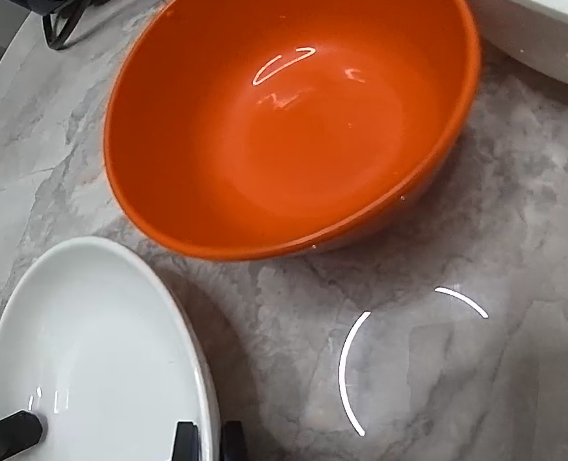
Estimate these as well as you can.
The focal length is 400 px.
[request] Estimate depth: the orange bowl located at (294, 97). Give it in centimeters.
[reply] About 13.9 centimeters from the camera.
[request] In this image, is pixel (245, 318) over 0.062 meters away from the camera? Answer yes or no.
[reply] yes
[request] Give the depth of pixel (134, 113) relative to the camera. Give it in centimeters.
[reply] Somewhere near 12.5 centimeters.
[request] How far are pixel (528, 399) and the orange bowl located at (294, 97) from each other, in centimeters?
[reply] They're about 12.1 centimeters apart.
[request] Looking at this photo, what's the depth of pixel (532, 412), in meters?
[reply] About 0.088 meters.
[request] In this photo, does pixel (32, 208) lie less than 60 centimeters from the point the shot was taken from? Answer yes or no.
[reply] yes
